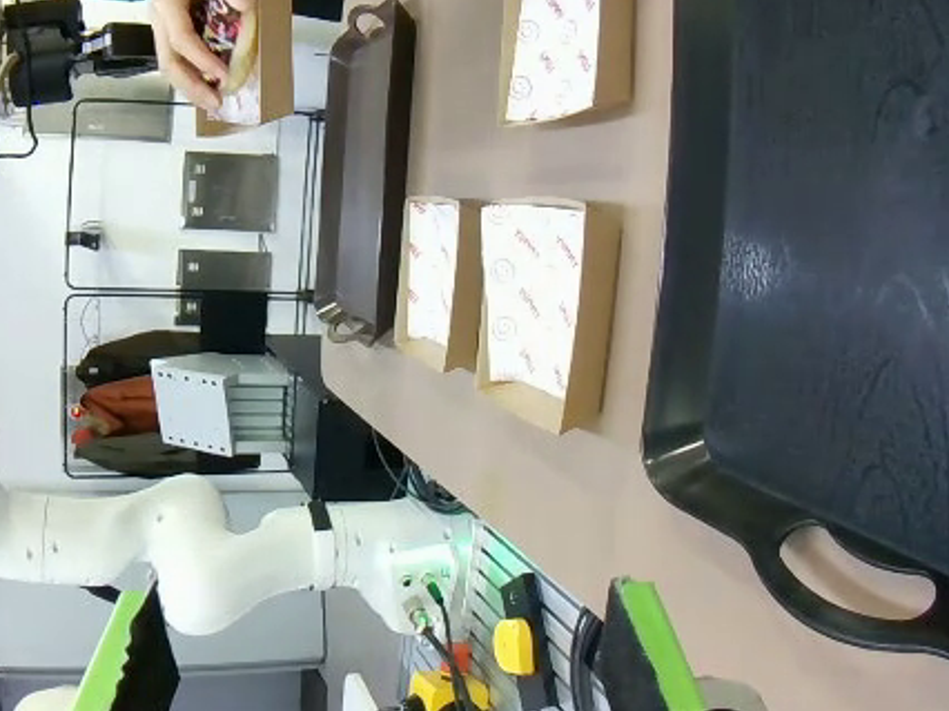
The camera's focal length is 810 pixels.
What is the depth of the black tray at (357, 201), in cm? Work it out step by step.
Actual span: about 40.7 cm
Opposite edges: (352, 336), (375, 5)
Span in the image = sqrt((375 - 352)^2 + (336 - 5)^2) = 332 px
Depth = focal length * actual span / span in the image = 810 * 40.7 / 332 = 99.3 cm
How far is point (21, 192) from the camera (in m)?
3.995
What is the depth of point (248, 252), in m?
4.364
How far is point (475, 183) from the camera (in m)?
0.675
